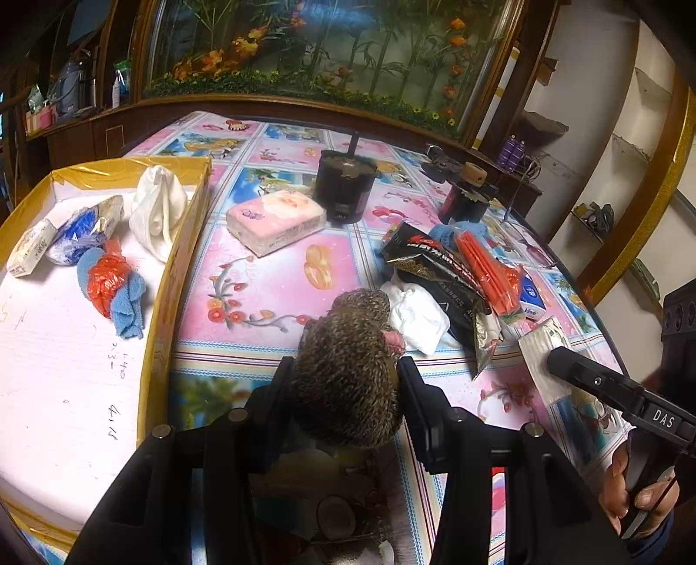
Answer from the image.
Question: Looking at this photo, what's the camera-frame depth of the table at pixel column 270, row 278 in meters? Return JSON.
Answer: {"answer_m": 0.195}

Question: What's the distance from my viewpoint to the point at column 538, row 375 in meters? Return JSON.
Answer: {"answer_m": 0.137}

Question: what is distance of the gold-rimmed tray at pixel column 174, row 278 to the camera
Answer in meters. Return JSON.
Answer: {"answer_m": 0.133}

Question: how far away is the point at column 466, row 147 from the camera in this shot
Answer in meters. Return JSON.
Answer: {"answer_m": 1.258}

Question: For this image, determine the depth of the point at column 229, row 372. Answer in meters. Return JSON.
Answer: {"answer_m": 0.137}

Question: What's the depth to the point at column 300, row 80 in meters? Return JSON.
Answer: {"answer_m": 0.972}

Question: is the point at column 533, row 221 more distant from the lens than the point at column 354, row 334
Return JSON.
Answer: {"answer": true}

